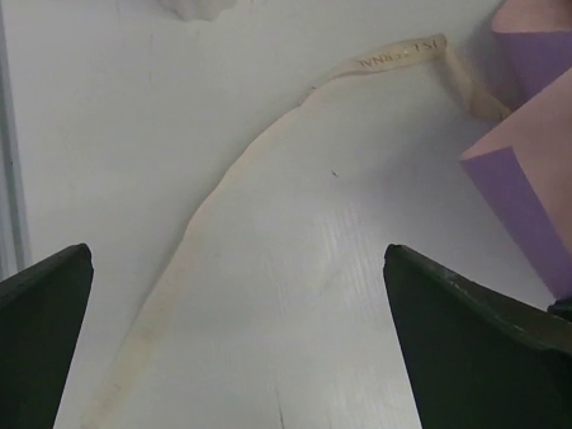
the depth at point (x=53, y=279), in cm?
11.6 centimeters.
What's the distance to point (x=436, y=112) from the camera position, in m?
I'd say 0.457 meters.
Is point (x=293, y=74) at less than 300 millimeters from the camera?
No.
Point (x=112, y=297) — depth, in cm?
Around 44.6 centimeters.
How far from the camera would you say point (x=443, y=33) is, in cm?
46.1 centimeters from the camera.
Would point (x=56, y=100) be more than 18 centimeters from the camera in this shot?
Yes.
